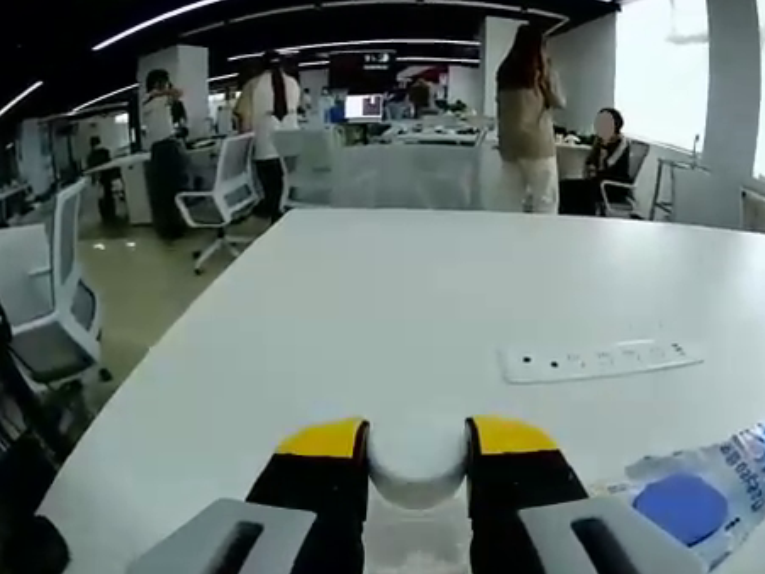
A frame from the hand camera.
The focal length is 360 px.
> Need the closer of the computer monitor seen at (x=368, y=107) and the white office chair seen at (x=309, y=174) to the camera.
The white office chair
